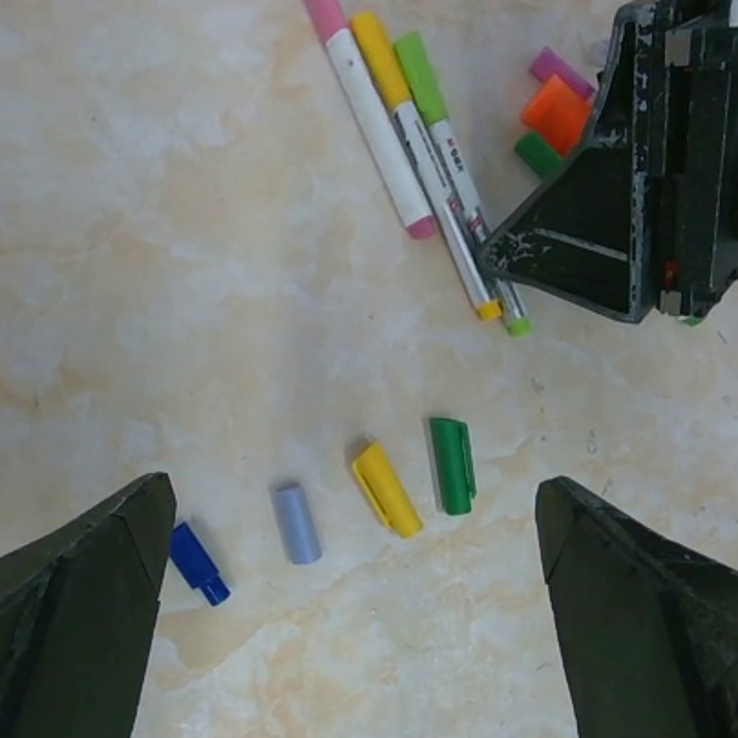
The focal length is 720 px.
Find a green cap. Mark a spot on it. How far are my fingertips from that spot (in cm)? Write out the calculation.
Where the fingertips would meet: at (357, 496), depth ≈ 14.9 cm
Green cap: at (410, 46), depth ≈ 30.8 cm
Ahead = object depth - fingertip depth = 30.8 - 14.9 = 15.9 cm
Right of the fingertips ≈ 2.4 cm
Down from the fingertips ≈ -17.5 cm
Total distance = √(ahead² + right² + down²) = √(15.9² + 2.4² + (-17.5)²) = 23.8 cm
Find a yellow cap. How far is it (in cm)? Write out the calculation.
Pixel: (377, 477)
Edge pixels: (363, 452), (408, 536)
Size in the image = √((408 - 363)² + (536 - 452)²) = 95 px
Physical size ≈ 4.0 cm
Depth = focal length × physical size / size in the image = 720 × 4.0 / 95 = 30.3 cm
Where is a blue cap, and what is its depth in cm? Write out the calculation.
Pixel: (293, 508)
Edge pixels: (285, 487), (308, 564)
Size in the image = √((308 - 285)² + (564 - 487)²) = 80 px
Physical size ≈ 3.2 cm
Depth = focal length × physical size / size in the image = 720 × 3.2 / 80 = 28.8 cm
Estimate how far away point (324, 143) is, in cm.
30.5
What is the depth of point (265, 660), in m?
0.287
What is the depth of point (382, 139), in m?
0.302
